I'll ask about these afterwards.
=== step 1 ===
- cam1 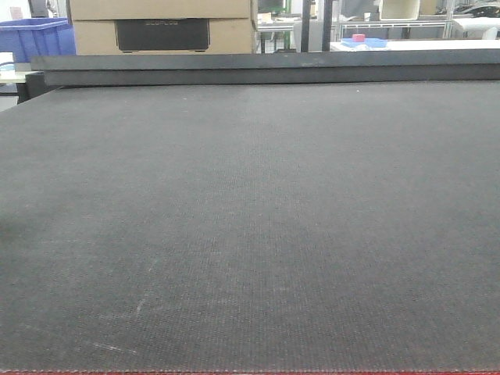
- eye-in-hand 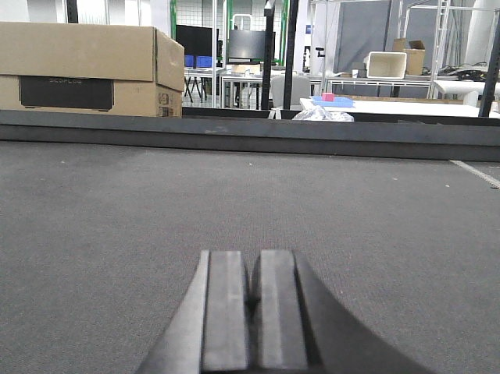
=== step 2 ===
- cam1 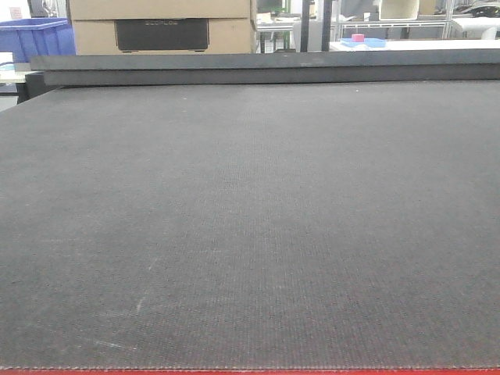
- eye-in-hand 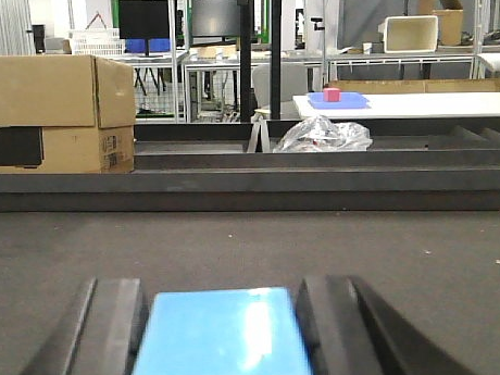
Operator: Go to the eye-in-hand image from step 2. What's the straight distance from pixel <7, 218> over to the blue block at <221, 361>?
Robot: roughly 98.1 centimeters
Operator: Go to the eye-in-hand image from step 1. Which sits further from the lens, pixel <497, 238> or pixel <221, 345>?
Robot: Pixel <497, 238> is deeper.
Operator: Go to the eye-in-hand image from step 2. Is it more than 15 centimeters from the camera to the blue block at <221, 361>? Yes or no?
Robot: no
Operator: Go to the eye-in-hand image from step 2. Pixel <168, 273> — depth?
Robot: Its depth is about 76.4 centimeters.
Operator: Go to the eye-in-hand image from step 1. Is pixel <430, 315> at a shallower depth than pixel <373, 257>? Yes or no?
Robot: yes
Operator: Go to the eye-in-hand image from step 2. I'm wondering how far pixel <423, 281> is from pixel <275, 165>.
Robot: Roughly 51.2 centimeters.
